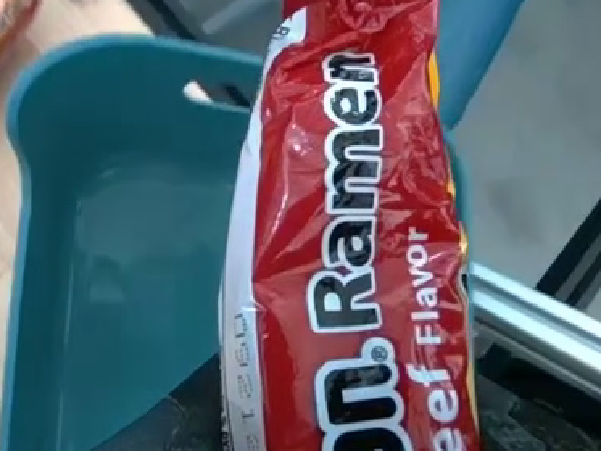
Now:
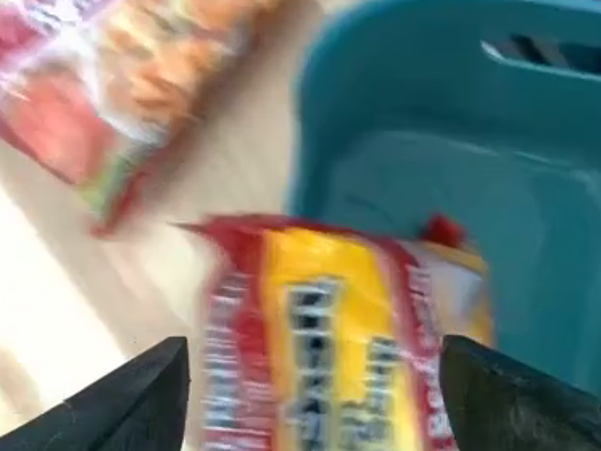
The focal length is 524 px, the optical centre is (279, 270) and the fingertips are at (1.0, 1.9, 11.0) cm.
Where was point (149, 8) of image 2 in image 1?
out of view
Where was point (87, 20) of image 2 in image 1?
out of view
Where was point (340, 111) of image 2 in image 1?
[61, 147]
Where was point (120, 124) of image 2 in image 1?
out of view
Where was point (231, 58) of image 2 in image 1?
out of view
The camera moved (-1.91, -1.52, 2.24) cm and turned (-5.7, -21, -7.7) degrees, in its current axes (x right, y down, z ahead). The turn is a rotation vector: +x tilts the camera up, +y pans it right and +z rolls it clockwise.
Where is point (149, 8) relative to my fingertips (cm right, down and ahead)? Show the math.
In image 1: out of view, so can't triangulate
Depth ≈ 15.9 cm
Right of the camera = (x − centre x) × depth ÷ focal length = (149 − 279) × 15.9 ÷ 524 = -3.9 cm
Down from the camera = (y − centre y) × depth ÷ focal length = (8 − 270) × 15.9 ÷ 524 = -8.0 cm
From the fingertips = (right, down, depth) − fingertips = (-3.9, -8.0, 15.9) − (1.0, 1.9, 11.0) = (-4.9, -9.9, 4.9) cm
Between the fingers? no
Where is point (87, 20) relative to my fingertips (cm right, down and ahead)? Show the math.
In image 1: out of view, so can't triangulate
Depth ≈ 15.9 cm
Right of the camera = (x − centre x) × depth ÷ focal length = (87 − 279) × 15.9 ÷ 524 = -5.8 cm
Down from the camera = (y − centre y) × depth ÷ focal length = (20 − 270) × 15.9 ÷ 524 = -7.6 cm
From the fingertips = (right, down, depth) − fingertips = (-5.8, -7.6, 15.9) − (1.0, 1.9, 11.0) = (-6.8, -9.5, 4.9) cm
Between the fingers? no
